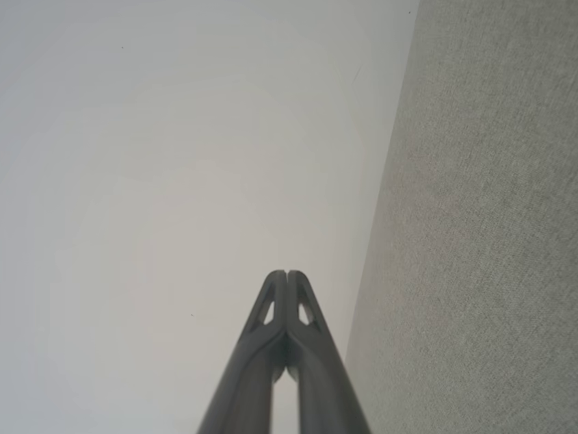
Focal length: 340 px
> What depth does the camera see the surface at x=559, y=316 at (centimeters)?
14.7 cm
> What's the as-the-crow-flies distance from the surface at x=559, y=316 to the surface at x=443, y=380 (centimeters)?
12.0 cm
> What distance separates the surface at x=2, y=118 from the camera (centimeters)?
46.2 cm
> Between the surface at x=443, y=380 and the surface at x=76, y=96, how much farther out is the latter (centimeters)?
22.1 cm
> Estimate the distance that separates the surface at x=431, y=42 and the surface at x=2, y=118. (in centimeters)
55.3 cm
